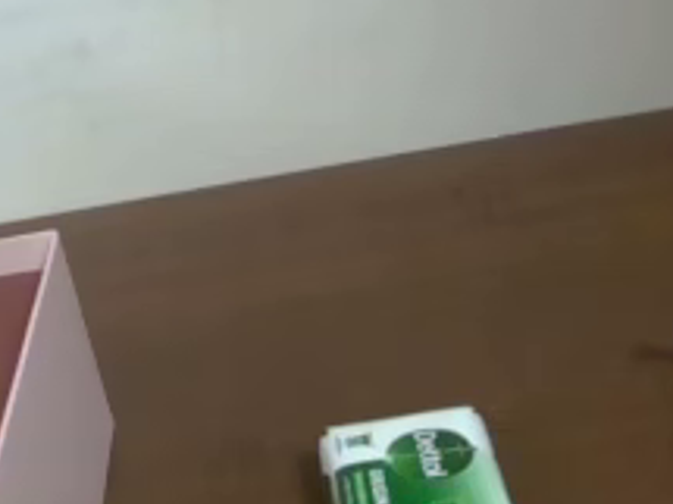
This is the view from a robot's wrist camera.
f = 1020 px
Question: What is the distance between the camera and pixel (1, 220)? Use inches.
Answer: 24.8 in

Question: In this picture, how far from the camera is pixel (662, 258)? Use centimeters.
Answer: 49.1 cm

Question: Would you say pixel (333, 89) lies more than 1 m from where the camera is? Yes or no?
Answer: no

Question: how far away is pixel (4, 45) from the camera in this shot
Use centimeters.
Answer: 58.1 cm

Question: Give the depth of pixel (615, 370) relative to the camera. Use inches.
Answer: 16.4 in

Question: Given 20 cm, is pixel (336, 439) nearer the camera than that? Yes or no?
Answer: no

